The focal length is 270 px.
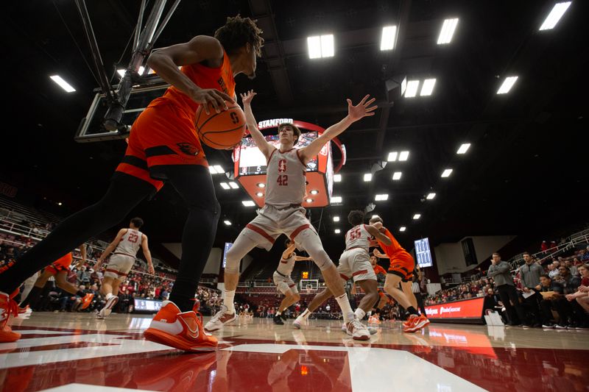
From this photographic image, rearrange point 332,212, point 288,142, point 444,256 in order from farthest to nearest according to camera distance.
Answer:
point 444,256 > point 332,212 > point 288,142

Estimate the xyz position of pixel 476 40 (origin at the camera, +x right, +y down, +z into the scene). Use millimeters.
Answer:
(4454, -3798, 6719)

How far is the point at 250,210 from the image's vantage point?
18.0 meters

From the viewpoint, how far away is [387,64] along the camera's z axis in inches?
263

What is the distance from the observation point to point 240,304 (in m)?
23.2

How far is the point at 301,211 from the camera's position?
246 centimetres

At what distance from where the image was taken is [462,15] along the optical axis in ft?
19.2

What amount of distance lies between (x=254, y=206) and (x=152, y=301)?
7.49m

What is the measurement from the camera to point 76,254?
9359mm

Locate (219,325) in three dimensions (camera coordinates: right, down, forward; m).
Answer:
(-0.70, 1.21, 2.56)

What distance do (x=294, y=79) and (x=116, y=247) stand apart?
19.0ft

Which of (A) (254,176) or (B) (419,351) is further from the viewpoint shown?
(A) (254,176)

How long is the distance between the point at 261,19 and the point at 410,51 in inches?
142

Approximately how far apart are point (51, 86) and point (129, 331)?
984 centimetres

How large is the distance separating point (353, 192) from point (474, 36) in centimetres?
880

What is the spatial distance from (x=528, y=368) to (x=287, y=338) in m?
1.51

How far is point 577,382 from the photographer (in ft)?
2.59

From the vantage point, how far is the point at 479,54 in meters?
7.01

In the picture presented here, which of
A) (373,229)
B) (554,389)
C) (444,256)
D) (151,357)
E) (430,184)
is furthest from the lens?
(444,256)

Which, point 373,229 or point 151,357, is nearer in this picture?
point 151,357

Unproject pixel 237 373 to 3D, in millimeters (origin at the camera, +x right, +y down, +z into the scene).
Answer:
(-171, 532, 825)

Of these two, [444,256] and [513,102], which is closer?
[513,102]

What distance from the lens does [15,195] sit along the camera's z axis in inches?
554
